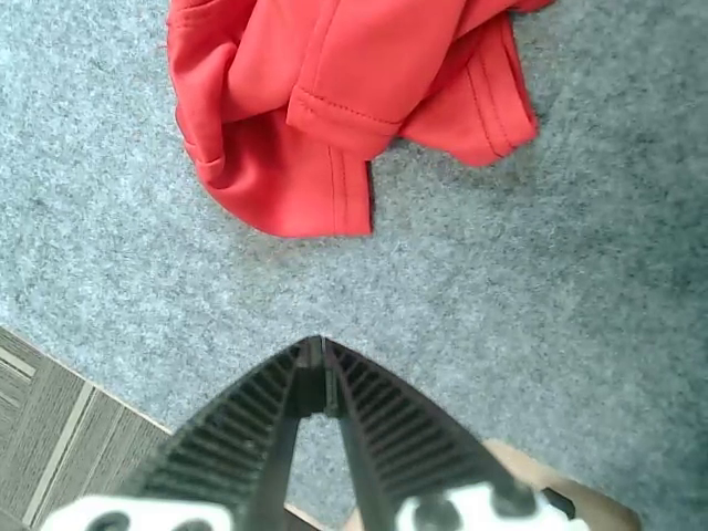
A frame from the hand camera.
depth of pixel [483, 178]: 0.232 meters
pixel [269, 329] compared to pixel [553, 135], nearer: pixel [553, 135]
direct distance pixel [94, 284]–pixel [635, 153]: 0.279 meters
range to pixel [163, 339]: 0.273 meters
